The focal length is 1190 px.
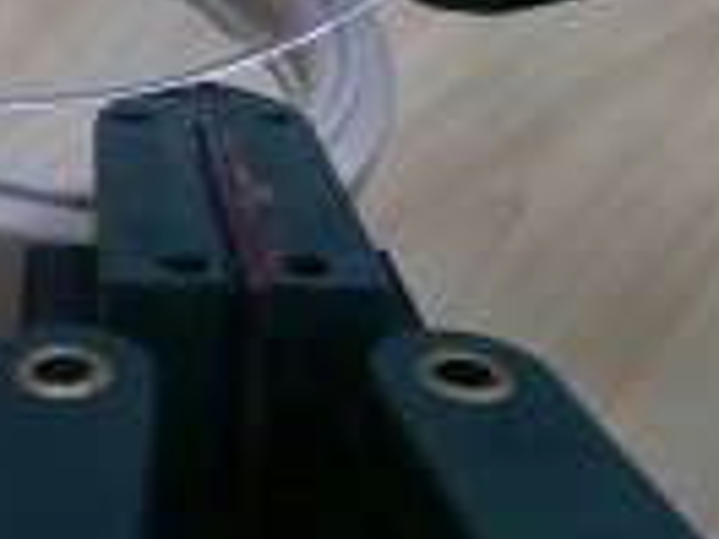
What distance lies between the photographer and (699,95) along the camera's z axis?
0.350m

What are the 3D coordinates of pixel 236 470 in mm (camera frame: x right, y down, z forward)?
(-8, 13, 78)

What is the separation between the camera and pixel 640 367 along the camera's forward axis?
10.39 inches

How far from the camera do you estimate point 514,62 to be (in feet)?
1.089

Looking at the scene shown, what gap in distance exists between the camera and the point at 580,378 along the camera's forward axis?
255 millimetres

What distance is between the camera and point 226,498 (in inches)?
3.07

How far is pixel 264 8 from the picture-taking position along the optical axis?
104 mm

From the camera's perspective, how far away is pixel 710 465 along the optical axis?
0.251m

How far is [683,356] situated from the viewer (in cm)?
27.0

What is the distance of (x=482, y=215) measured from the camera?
0.281 m
